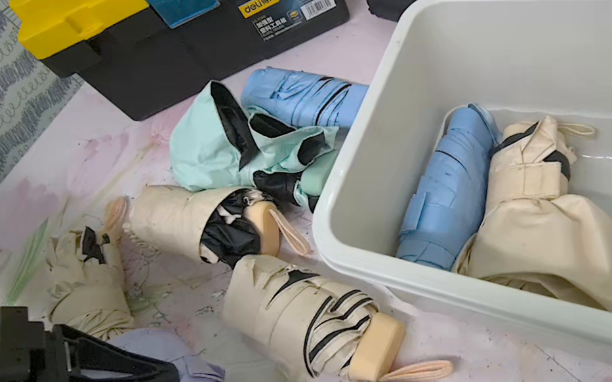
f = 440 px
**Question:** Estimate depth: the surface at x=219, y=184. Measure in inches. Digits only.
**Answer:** 18.7

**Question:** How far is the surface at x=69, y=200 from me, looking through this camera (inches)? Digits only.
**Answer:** 25.5

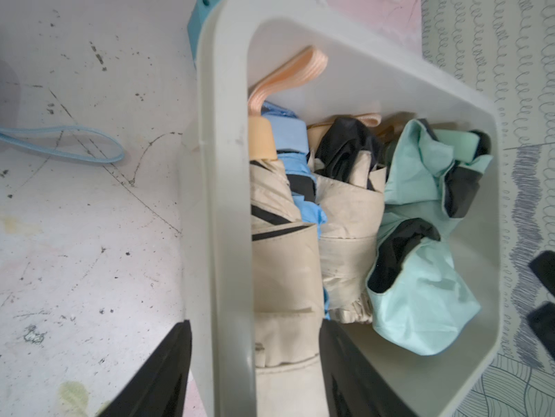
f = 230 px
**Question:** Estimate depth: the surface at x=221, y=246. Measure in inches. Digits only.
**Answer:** 2.7

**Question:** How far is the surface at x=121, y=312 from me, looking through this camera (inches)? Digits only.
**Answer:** 6.8

